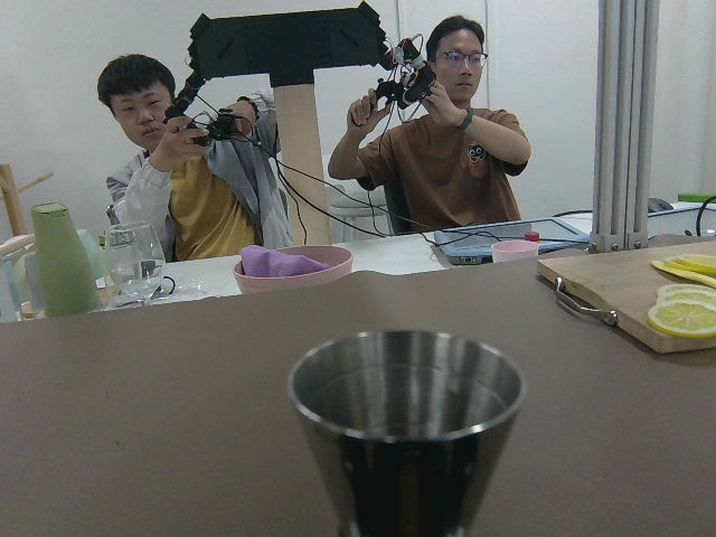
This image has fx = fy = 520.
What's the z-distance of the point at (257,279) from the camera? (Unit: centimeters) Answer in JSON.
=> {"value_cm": 76.2}
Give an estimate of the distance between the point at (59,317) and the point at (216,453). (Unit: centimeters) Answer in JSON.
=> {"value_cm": 42.4}
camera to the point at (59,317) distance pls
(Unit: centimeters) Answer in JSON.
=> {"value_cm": 65.5}
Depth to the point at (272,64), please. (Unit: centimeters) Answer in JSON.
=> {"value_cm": 115.9}
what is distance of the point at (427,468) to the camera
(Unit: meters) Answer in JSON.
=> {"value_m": 0.135}
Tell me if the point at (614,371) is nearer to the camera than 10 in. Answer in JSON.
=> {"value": false}
